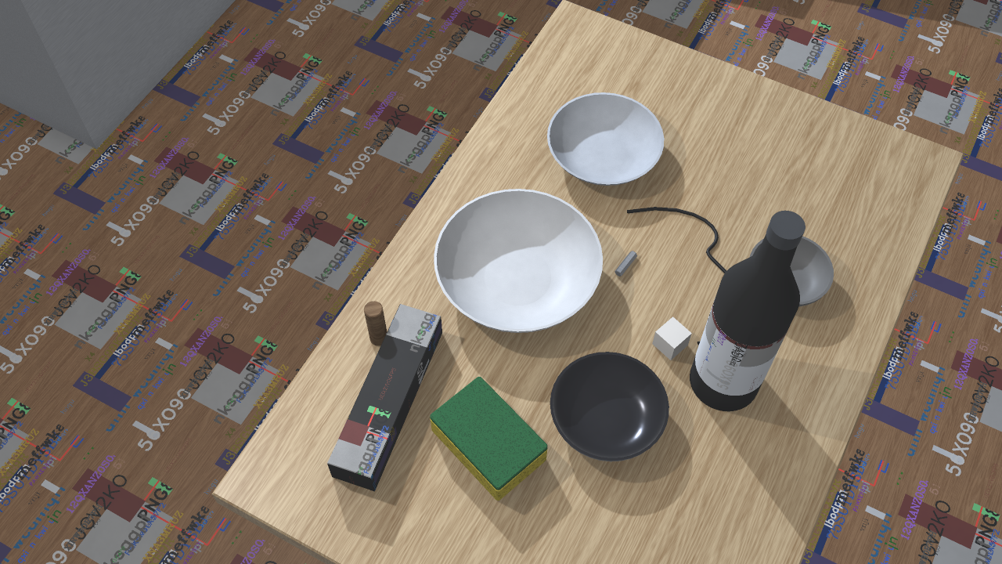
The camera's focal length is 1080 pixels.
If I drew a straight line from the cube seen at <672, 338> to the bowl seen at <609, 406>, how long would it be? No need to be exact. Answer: 10 cm
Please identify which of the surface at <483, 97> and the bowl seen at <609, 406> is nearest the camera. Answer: the bowl seen at <609, 406>
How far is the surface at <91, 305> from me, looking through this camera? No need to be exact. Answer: 217 cm
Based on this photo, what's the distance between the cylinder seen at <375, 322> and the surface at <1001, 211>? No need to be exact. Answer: 167 cm
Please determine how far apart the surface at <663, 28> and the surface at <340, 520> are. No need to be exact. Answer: 178 cm
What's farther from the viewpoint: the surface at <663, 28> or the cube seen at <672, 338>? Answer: the surface at <663, 28>
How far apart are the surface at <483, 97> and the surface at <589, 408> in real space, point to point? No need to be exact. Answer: 142 cm
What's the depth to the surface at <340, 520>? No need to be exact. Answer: 110 cm
